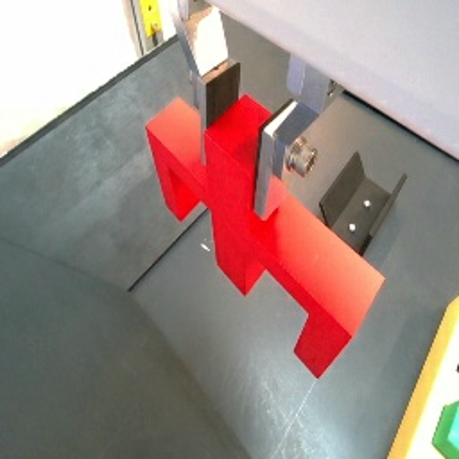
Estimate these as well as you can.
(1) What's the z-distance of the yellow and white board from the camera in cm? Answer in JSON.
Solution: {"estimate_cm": 29.9}
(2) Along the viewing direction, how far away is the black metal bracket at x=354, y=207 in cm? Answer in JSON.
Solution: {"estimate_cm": 47.0}
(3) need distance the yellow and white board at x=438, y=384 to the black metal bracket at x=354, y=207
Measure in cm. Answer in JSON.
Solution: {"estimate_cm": 23.1}
